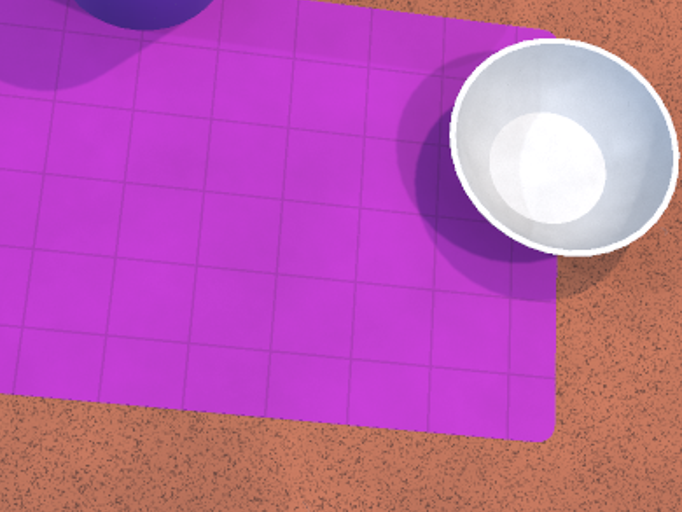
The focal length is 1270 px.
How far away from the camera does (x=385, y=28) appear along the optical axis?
26.24 inches

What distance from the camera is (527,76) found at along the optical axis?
2.131 ft

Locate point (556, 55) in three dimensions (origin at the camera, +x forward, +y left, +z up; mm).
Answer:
(645, -109, 101)

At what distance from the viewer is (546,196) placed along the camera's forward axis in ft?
2.114

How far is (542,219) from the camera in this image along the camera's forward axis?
0.640 meters

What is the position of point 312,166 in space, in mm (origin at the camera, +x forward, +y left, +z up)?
(636, 14, 45)

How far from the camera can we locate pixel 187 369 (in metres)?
0.593

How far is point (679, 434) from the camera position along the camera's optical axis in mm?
619

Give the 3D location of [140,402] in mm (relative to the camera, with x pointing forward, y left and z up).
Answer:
(585, 93, -68)

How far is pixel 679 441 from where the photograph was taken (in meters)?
0.618

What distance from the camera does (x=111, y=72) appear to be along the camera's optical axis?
2.088 ft

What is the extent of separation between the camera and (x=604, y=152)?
0.656m
